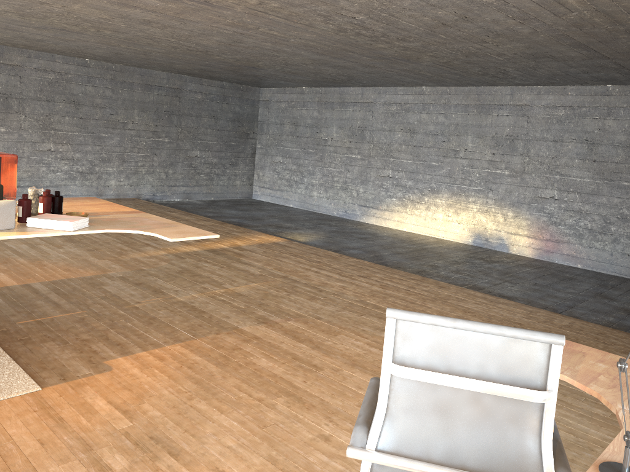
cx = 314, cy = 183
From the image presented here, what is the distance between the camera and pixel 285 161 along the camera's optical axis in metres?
12.0

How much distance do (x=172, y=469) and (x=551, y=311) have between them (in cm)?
434

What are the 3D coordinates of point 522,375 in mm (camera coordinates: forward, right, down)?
(1368, 523, 486)

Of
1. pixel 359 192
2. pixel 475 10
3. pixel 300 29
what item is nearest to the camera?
pixel 475 10

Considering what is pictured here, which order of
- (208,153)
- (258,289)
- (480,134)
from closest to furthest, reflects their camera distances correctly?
(258,289) → (480,134) → (208,153)

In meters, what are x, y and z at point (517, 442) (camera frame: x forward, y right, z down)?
(1.38, 0.51, 0.66)

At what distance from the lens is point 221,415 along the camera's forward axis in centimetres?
276

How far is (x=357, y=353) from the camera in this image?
12.2 feet

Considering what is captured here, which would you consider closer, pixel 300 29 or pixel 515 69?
pixel 300 29

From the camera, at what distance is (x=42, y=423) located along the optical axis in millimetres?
2562

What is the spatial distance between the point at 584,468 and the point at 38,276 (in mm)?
4450

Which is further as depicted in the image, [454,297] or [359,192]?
[359,192]

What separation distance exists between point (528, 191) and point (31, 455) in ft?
24.7

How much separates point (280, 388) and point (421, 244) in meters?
5.82

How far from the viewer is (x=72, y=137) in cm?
965

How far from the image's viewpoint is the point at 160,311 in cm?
423

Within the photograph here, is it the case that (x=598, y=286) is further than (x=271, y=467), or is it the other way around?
(x=598, y=286)

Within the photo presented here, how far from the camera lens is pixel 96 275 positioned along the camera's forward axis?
5081 mm

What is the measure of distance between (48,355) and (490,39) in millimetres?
4464

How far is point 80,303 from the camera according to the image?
426 centimetres

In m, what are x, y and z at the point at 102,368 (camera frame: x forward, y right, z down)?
(3.18, -1.25, 1.09)

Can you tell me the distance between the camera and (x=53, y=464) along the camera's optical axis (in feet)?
7.42

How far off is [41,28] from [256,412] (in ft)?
19.1
